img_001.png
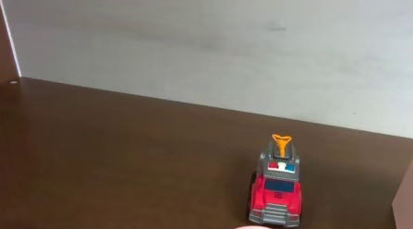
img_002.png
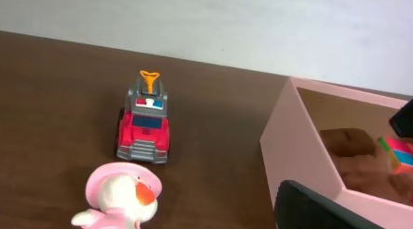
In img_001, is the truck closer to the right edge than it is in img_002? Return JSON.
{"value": "yes"}

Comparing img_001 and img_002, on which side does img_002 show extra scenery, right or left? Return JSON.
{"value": "right"}

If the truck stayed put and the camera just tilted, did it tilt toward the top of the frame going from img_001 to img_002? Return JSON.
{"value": "no"}

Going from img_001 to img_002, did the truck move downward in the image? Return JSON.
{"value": "no"}

